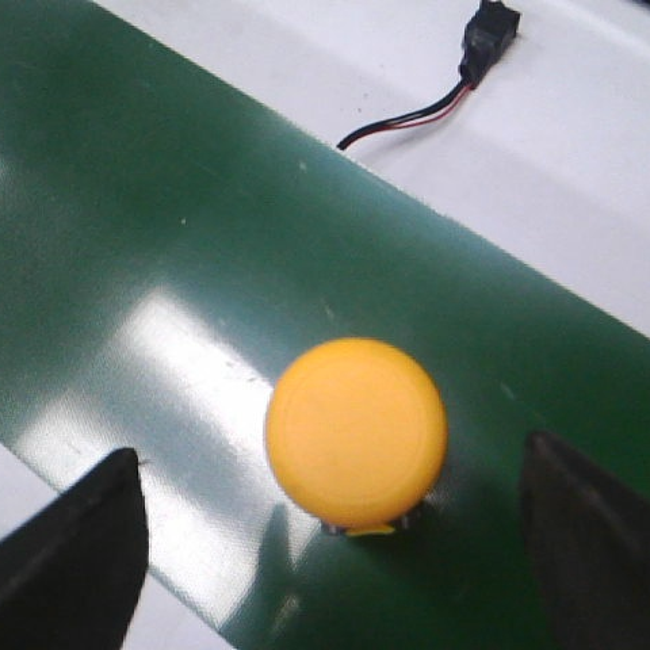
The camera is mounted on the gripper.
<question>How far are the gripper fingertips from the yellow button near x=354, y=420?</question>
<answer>About 1.6 centimeters.</answer>
